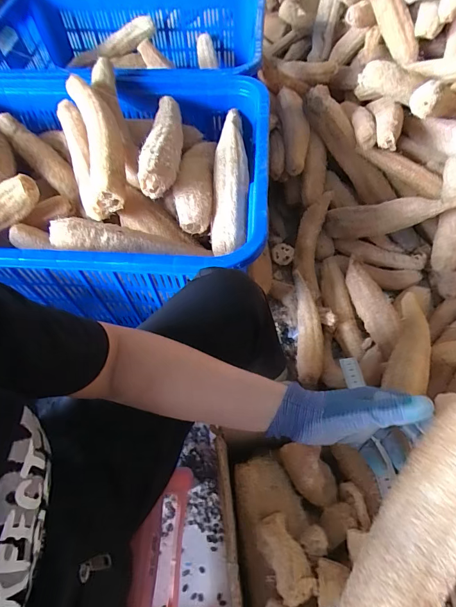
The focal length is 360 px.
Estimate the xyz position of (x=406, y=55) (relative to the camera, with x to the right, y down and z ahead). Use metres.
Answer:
(0.520, -0.720, 1.070)

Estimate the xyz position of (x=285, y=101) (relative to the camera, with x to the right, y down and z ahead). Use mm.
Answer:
(173, -609, 1112)

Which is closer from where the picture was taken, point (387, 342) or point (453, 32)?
point (387, 342)

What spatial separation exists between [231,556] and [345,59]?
4.777 ft

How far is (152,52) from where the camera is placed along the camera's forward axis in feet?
3.861

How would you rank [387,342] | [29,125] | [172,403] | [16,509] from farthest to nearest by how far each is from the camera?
[29,125], [387,342], [172,403], [16,509]

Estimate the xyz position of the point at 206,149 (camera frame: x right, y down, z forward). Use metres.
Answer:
(-0.050, -0.358, 0.857)

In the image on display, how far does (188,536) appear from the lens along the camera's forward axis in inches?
28.91

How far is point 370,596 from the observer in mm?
290

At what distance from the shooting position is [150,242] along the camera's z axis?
68.0cm

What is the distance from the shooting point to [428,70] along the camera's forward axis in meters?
1.046

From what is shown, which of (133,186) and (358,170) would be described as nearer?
(133,186)

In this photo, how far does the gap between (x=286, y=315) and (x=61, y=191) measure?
617mm

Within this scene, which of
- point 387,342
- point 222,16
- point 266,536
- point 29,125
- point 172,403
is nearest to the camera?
point 172,403

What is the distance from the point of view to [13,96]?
3.153 feet

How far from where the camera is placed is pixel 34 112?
0.975 m

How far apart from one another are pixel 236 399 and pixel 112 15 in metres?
1.456

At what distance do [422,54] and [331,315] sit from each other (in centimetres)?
85.0

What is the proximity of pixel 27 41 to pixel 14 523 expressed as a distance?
5.669 ft

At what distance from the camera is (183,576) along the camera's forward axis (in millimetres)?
696

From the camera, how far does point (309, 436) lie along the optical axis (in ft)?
1.182

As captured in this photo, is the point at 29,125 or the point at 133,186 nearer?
the point at 133,186

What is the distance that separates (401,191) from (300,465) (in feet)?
2.735
